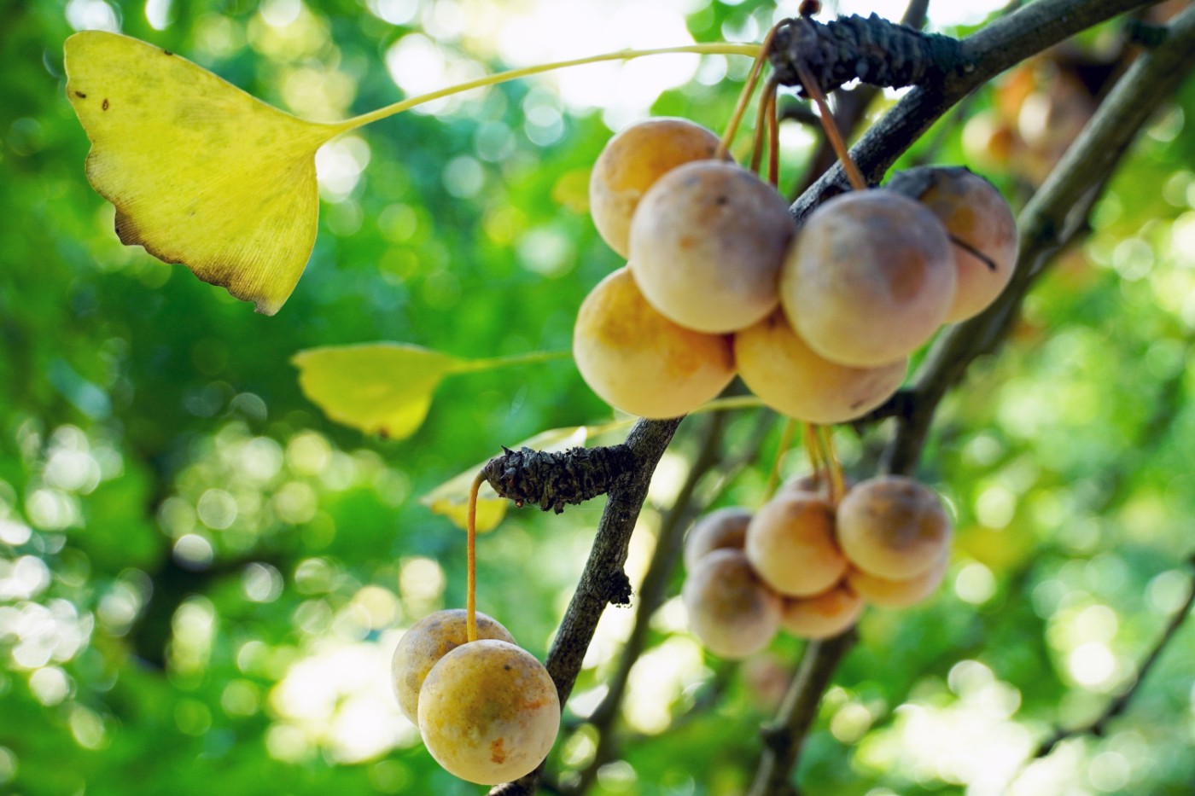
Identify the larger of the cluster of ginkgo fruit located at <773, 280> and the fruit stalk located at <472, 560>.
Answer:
cluster of ginkgo fruit
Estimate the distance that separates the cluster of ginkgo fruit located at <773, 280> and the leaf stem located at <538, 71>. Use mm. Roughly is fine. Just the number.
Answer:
65
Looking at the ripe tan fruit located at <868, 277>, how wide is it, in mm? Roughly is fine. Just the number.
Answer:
23
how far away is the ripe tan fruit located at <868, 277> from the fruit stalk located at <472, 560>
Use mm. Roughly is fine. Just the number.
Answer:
88
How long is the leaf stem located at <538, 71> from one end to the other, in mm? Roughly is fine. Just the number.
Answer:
69
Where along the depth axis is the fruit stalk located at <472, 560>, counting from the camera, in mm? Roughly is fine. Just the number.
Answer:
231
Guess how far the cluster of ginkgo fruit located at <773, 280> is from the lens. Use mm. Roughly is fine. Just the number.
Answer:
187
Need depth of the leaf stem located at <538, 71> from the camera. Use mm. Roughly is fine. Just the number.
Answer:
229
